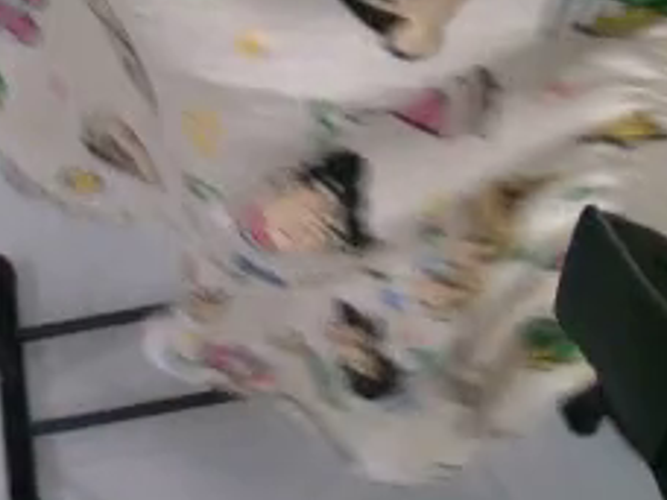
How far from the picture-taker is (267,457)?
1.21m

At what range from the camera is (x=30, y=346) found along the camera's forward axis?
1.25m

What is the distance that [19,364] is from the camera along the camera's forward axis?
47.51 inches

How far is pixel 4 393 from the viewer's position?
116.5 cm

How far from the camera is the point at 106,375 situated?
1.24 metres

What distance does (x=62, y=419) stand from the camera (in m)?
1.19

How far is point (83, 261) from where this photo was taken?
1.32 meters

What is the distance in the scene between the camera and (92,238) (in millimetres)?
1326

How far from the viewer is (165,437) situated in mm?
1207
